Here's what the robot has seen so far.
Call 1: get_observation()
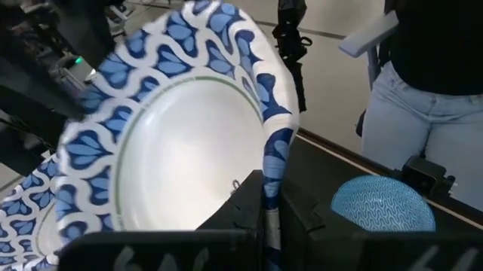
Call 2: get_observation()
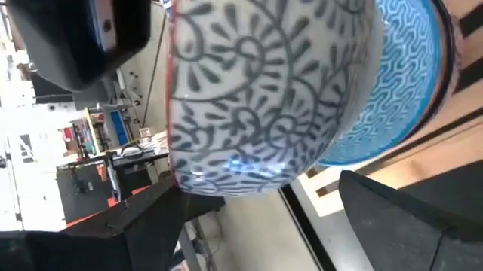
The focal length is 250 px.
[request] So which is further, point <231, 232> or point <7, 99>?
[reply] Point <7, 99>
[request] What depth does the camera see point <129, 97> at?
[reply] 5.043 m
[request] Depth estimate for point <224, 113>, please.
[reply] 0.069 m
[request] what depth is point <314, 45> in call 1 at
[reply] 2.324 m
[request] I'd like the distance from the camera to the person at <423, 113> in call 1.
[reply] 0.680 m
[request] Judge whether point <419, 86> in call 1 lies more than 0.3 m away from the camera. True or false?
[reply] True
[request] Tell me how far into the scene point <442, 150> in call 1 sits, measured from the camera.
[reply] 0.648 m
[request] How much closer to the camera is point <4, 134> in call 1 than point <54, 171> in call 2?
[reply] 2.113 m
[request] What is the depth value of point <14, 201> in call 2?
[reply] 3.915 m
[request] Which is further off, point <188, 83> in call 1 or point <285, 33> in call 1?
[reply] Point <285, 33> in call 1
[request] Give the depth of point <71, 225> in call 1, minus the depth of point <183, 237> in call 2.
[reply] -2.562 m
